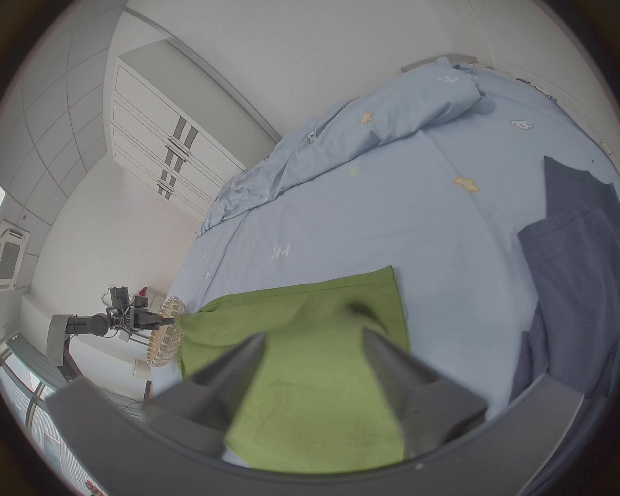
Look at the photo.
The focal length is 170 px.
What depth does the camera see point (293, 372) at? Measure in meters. Approximately 0.176 meters.
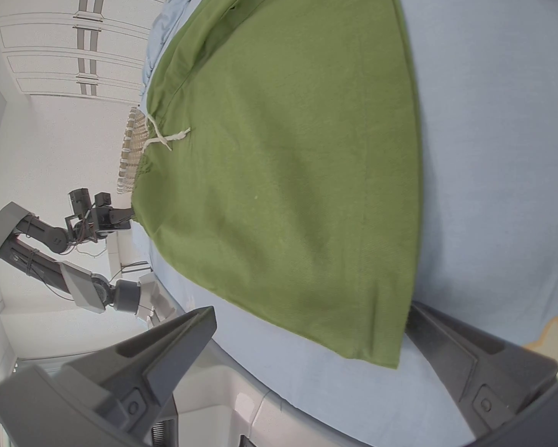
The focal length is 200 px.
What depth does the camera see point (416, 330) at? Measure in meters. Approximately 0.065 meters.
